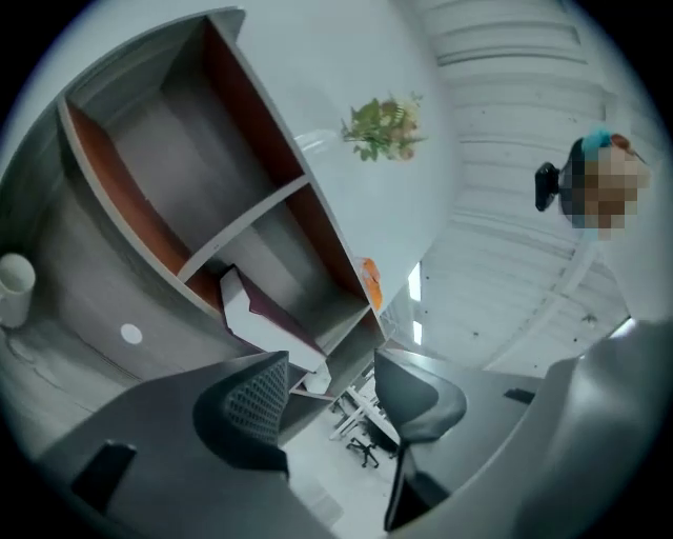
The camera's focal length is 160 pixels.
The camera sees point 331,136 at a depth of 24.6 cm.
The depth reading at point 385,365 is 9.3 cm.
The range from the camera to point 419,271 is 197.7 cm.
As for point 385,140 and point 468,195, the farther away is point 468,195.
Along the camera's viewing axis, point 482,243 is 145.4 cm out.
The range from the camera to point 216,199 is 23.3 cm.
